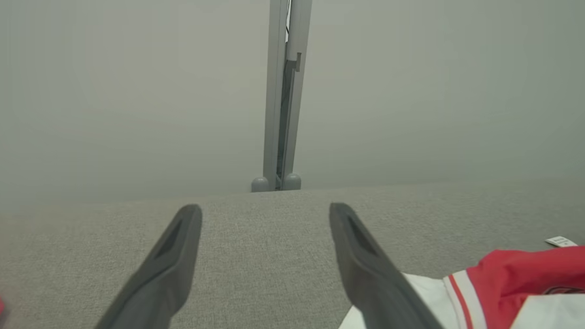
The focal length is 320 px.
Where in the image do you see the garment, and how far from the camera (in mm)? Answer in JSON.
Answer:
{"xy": [565, 267], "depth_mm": 235}

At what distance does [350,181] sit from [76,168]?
1.972 ft

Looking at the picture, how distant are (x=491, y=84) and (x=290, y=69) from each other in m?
0.449

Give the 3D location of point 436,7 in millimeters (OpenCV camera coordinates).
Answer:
(272, -299, 630)

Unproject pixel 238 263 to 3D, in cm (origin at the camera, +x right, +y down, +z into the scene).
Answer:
(-4.9, 9.2, 29.5)

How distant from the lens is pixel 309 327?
23.9cm

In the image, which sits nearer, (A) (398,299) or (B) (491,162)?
(A) (398,299)

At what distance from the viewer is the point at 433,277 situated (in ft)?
0.980

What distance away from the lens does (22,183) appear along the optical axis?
24.13 inches

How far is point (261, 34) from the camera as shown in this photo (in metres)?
0.581

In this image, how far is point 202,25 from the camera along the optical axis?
0.552 metres

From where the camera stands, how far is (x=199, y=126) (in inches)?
25.07

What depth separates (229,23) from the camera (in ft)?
1.838

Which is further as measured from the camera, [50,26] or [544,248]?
[50,26]

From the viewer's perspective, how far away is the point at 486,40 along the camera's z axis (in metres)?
0.680

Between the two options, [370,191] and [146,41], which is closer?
[370,191]

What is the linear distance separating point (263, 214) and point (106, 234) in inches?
6.70

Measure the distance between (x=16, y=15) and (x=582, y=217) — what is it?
2.886ft
